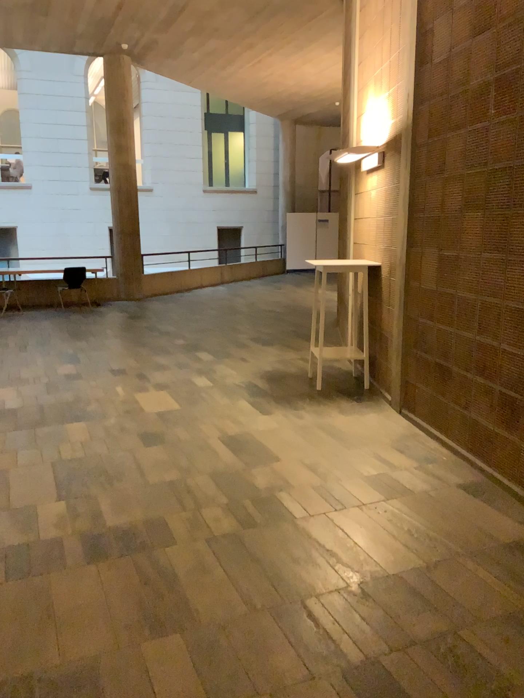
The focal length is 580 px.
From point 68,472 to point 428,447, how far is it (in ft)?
7.81

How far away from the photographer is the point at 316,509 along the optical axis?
10.3ft

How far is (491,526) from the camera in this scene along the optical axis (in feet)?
9.65

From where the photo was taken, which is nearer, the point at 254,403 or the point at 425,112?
the point at 425,112

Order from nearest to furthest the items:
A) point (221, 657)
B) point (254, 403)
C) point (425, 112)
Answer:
point (221, 657), point (425, 112), point (254, 403)

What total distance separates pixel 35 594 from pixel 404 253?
11.3ft

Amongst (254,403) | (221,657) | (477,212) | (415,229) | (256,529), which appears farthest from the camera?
(254,403)

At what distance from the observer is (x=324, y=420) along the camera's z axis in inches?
180

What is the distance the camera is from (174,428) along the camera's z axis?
14.4 feet

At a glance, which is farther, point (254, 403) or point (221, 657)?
point (254, 403)

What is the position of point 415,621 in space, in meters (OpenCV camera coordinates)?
(0.58, 1.06, 2.24)

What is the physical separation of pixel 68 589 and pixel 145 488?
965mm

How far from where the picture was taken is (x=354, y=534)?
2.88 metres

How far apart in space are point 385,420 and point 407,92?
2.46 metres

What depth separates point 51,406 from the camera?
4902 millimetres

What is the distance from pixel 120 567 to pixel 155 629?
47 centimetres

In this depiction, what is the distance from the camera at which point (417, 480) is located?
3486 millimetres

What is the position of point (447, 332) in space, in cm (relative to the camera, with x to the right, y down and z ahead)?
(124, -10, 393)

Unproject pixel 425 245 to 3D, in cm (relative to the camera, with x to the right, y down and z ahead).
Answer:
(117, -73, 417)

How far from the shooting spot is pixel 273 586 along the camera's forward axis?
2.47 metres

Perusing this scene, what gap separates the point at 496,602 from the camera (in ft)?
7.75

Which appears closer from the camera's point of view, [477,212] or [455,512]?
[455,512]

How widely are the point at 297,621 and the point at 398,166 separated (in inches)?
137
